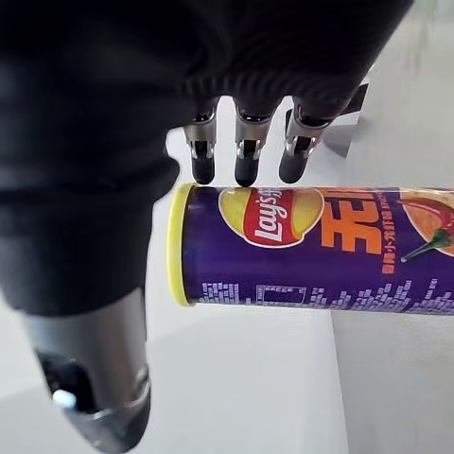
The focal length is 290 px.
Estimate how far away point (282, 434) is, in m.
0.462
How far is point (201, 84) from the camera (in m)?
0.062
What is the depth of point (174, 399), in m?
0.486
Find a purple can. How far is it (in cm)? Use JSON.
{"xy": [410, 251], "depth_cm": 12.1}
